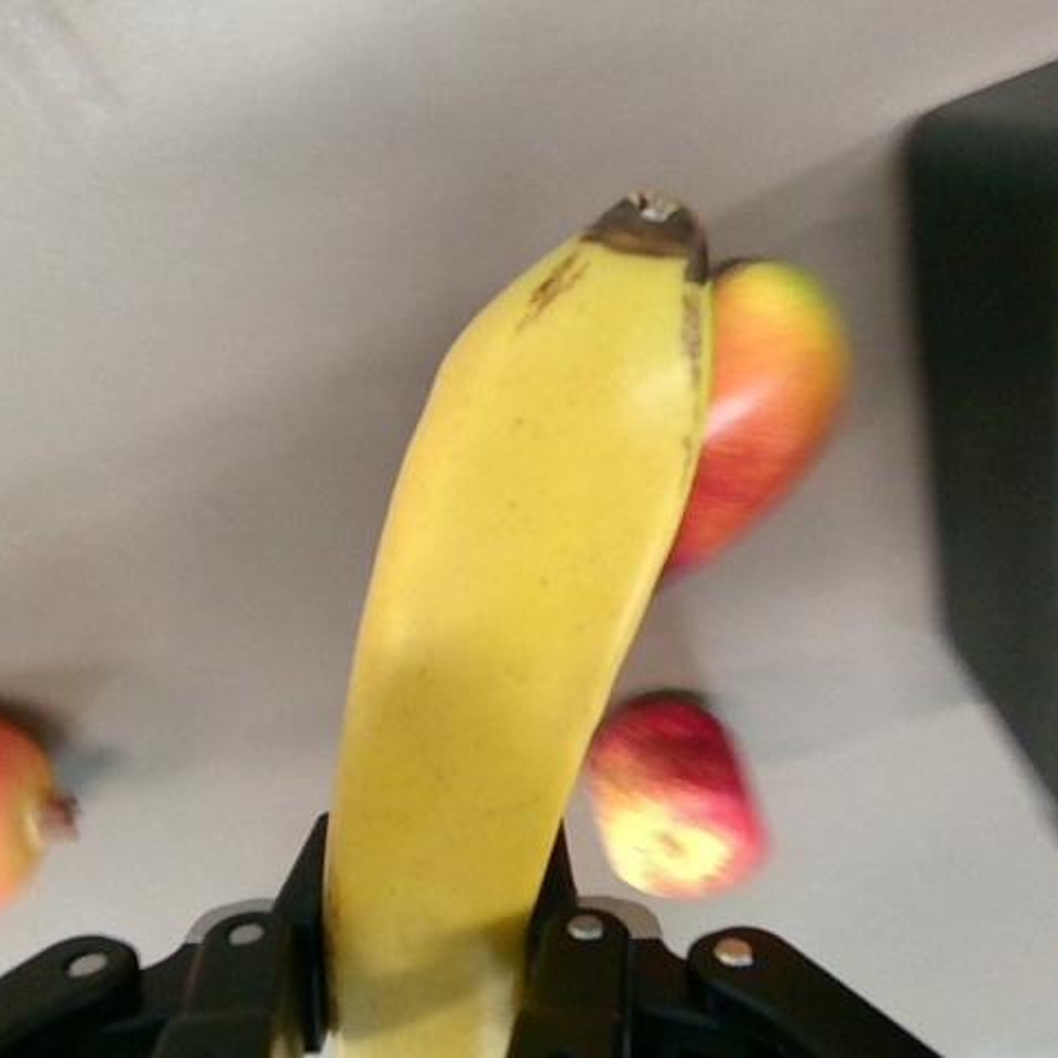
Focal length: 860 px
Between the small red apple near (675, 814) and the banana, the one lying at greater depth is the small red apple.
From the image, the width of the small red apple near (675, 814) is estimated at 2.3 inches.
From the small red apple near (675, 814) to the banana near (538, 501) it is 10.0 inches.
